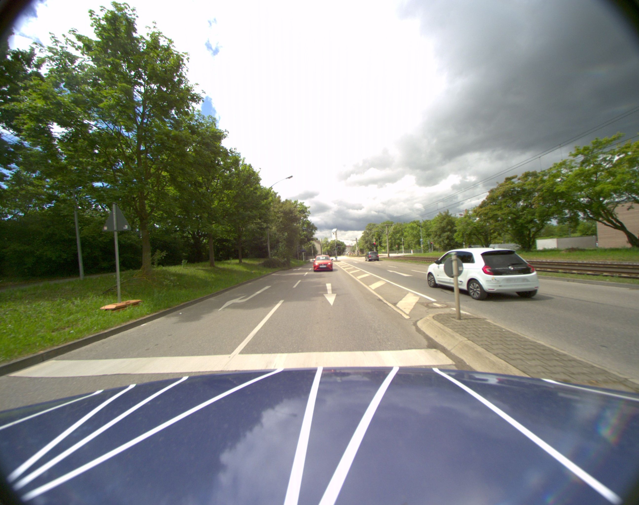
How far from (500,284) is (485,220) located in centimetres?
2769

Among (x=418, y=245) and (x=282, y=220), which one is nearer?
(x=282, y=220)

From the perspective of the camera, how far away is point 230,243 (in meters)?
37.1

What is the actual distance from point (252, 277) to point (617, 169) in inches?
1175

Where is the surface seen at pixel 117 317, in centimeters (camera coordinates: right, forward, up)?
(-536, 591, -164)

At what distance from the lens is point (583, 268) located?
511 inches

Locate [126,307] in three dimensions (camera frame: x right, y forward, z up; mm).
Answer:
(-5496, 6358, -1484)

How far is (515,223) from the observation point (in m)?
22.8

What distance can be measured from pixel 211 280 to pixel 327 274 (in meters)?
8.41

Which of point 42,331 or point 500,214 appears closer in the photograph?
point 42,331

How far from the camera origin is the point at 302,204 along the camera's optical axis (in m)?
47.5

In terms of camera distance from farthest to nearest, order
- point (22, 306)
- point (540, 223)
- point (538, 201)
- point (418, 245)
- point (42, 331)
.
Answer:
point (418, 245)
point (540, 223)
point (538, 201)
point (22, 306)
point (42, 331)

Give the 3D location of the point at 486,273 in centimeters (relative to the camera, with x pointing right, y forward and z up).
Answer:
(454, 615, -50)

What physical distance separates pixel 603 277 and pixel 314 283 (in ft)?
42.5

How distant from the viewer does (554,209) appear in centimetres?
2000

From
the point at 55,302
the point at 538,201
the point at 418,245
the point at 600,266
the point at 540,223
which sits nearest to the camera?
the point at 55,302

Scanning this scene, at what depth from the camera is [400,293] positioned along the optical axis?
8726 mm

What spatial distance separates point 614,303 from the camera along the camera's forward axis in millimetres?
5917

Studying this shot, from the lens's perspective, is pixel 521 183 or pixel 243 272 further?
pixel 521 183

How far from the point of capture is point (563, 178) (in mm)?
20000

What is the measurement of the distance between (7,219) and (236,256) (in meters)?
25.8

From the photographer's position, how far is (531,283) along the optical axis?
17.5 feet

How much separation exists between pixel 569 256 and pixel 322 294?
2168 centimetres
